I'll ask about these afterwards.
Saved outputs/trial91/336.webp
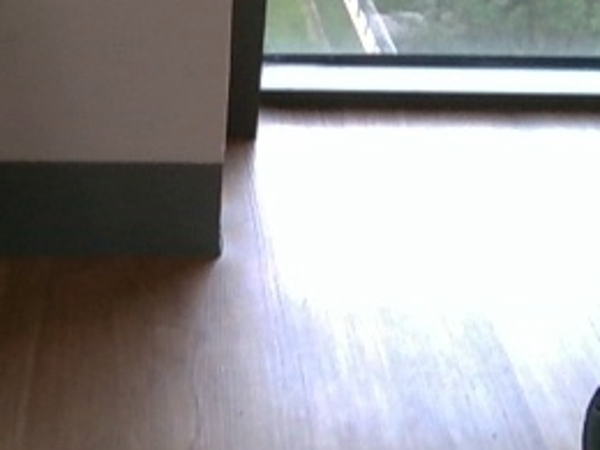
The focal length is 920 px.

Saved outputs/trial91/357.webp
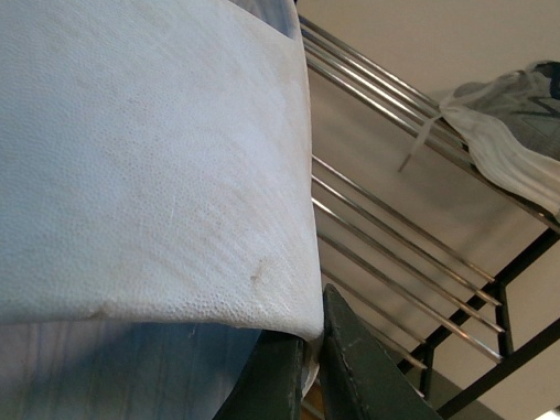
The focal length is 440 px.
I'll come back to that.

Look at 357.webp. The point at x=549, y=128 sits 15 inches from the camera.
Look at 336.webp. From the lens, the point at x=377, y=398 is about 33 inches away.
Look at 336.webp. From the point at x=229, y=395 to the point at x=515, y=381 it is 10 inches.
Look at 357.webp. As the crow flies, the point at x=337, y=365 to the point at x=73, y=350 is 3 inches.
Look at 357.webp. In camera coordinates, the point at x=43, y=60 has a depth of 3 inches.
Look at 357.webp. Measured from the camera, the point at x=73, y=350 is 4 inches away.
